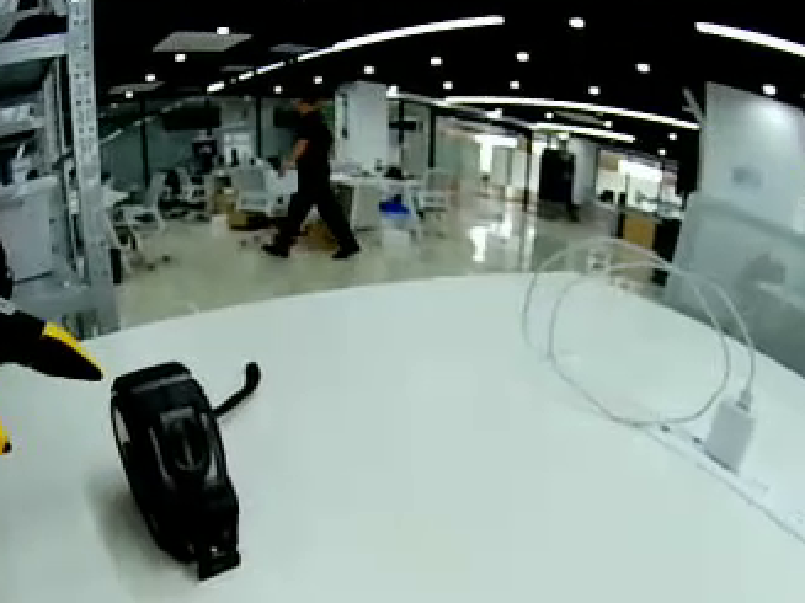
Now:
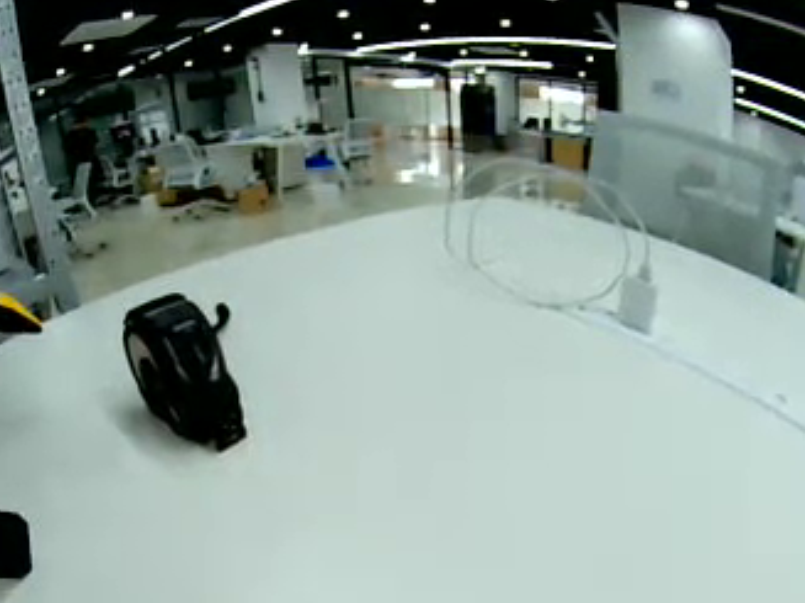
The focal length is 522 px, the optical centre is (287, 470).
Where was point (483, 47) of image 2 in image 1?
[569, 113]
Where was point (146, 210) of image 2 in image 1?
[215, 230]
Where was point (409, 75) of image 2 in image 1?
[493, 131]
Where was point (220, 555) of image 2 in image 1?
out of view
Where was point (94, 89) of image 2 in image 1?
[182, 101]
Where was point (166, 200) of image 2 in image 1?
[236, 223]
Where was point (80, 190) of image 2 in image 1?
[151, 200]
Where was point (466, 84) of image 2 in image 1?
[548, 149]
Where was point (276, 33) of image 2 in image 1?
[368, 71]
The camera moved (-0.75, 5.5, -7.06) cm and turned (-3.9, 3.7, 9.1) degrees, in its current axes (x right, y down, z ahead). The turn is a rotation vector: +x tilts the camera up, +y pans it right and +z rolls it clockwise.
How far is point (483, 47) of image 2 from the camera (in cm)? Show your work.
Same point in image 1: (569, 113)
Lens distortion: too large to triangulate
Estimated depth ≈ 423.7 cm
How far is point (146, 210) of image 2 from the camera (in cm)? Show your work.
Same point in image 1: (215, 230)
Lens distortion: too large to triangulate
Estimated depth ≈ 458.5 cm
